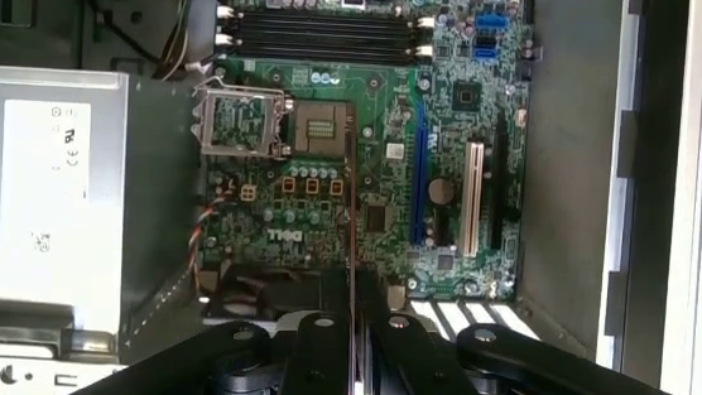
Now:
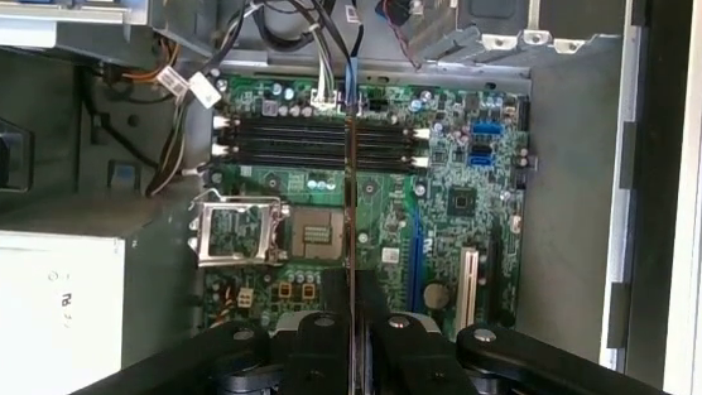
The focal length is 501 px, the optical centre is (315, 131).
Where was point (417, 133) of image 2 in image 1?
[421, 22]
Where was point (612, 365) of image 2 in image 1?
[622, 196]
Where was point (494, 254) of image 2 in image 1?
[499, 148]
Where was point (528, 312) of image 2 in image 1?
[534, 204]
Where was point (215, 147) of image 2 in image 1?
[219, 36]
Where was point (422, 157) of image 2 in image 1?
[426, 45]
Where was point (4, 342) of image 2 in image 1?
[6, 180]
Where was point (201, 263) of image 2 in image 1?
[204, 151]
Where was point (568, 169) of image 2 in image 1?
[574, 43]
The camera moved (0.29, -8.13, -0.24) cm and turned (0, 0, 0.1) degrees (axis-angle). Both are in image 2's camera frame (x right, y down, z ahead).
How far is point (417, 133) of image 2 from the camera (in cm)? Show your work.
Same point in image 1: (421, 22)
Lens distortion: small
Without the rotation = (421, 22) rotated by (0, 0, -0.1) degrees = (421, 22)
Shift in y = 22 - 133 = -111 px
Pixels from centre = 22 - 131 = -109 px
Depth = (focal length × move down - pixels from centre × move ahead) / shift = (501 × (-8.13) - (-109) × (-0.24)) / (-111) = (-4073.13 - 26.16) / (-111) = -4099.29 / (-111) = 36.9 cm
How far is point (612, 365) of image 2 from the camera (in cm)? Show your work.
Same point in image 1: (622, 196)
Lens distortion: small
Without the rotation = (622, 196) rotated by (0, 0, -0.1) degrees = (622, 195)
Shift in y = 195 - 365 = -170 px
Pixels from centre = 195 - 131 = 64 px
Depth = (focal length × move down - pixels from centre × move ahead) / shift = (501 × (-8.13) - 64 × (-0.24)) / (-170) = (-4073.13 - (-15.36)) / (-170) = -4057.77 / (-170) = 23.9 cm
